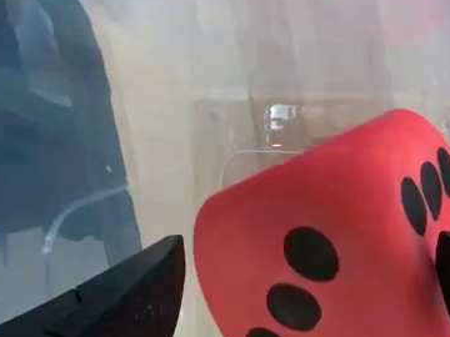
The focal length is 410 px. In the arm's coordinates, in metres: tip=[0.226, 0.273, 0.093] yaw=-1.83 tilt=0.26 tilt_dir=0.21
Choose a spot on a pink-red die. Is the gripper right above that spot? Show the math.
Pink-red die: pixel (335, 291)
Where the gripper would land: (322, 256)
Error right in the image ≈ 0.004 m
Error up in the image ≈ -0.009 m
Image right, in the arm's axes = (cos(yaw), sin(yaw)) = (cos(-1.83), sin(-1.83)) = (-0.256, -0.967)
Image up, in the arm's axes = (-sin(yaw), cos(yaw)) = (0.967, -0.256)
Move = error right × image right + error up × image up = 0.004 × (-0.256, -0.967) + (-0.009) × (0.967, -0.256) = (-0.010, -0.002) m
Goal = tip + move = (0.226, 0.273) + (-0.010, -0.002) = (0.216, 0.271) m
Length of the move = √((-0.010)² + (-0.002)²) = 0.010 m
Lined up (within 0.02 m)? 0.010 < 0.02, so yes
